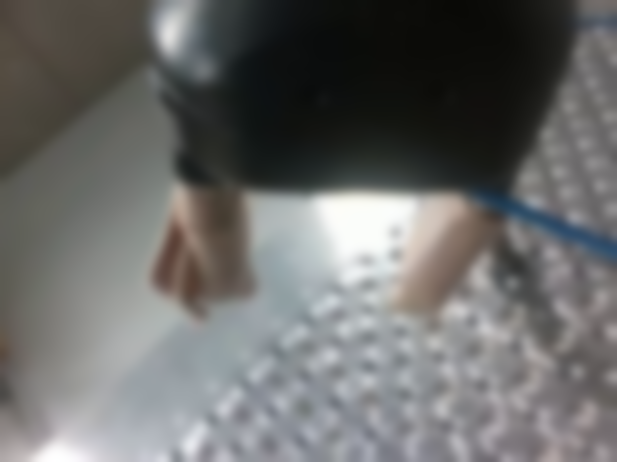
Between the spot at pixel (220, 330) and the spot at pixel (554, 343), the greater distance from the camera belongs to the spot at pixel (220, 330).
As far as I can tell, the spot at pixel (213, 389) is 25.9 centimeters from the camera.
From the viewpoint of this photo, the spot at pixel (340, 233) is 29.5 centimeters away.
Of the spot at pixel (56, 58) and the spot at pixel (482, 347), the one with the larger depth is the spot at pixel (56, 58).
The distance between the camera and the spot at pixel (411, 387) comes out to 22.3 centimeters.
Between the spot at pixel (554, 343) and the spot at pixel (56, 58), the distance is 230.6 centimeters.
